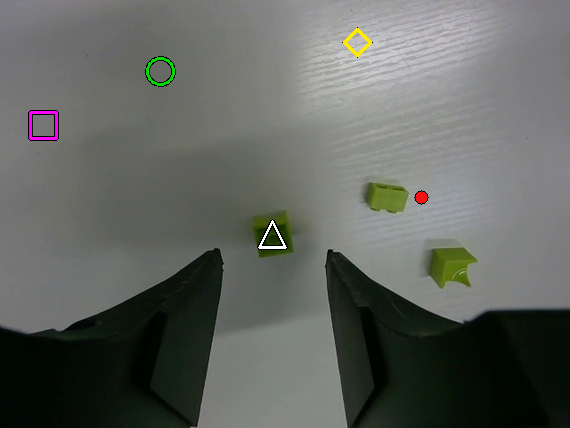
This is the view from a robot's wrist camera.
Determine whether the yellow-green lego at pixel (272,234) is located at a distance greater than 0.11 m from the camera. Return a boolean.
true

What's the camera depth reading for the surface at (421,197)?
0.165 m

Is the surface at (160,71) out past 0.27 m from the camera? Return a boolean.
false

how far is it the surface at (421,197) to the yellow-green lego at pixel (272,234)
0.073 m

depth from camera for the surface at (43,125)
0.143 m

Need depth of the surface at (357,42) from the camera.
0.138 m

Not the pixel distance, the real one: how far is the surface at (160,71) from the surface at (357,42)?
0.079 m

